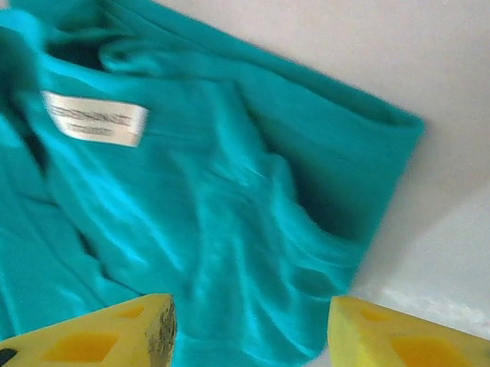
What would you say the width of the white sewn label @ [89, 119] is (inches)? It's about 0.6 inches across.
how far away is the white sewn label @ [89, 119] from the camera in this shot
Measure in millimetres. It's 141 millimetres away.
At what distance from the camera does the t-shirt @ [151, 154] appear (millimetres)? It's roughly 145 millimetres from the lens.
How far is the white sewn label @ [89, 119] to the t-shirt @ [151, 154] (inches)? 1.1 inches
